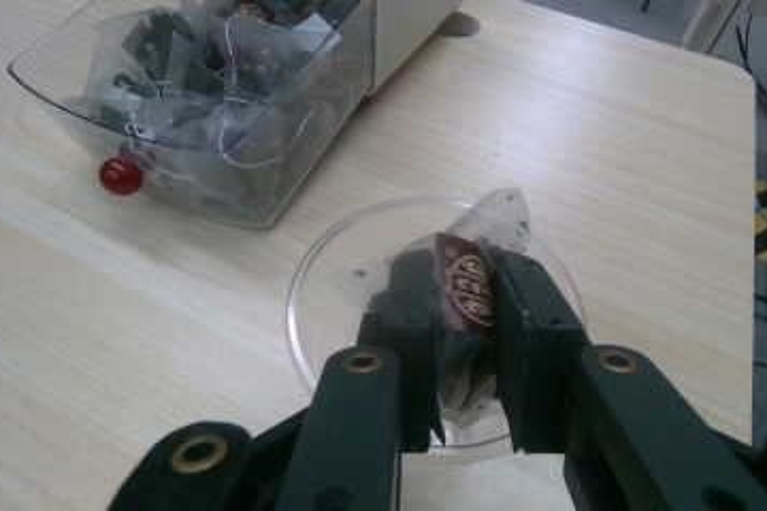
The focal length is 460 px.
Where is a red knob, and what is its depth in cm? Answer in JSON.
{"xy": [120, 173], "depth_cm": 20.6}
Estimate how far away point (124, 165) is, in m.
0.208
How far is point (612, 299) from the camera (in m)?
0.232
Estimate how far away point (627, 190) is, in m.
0.285
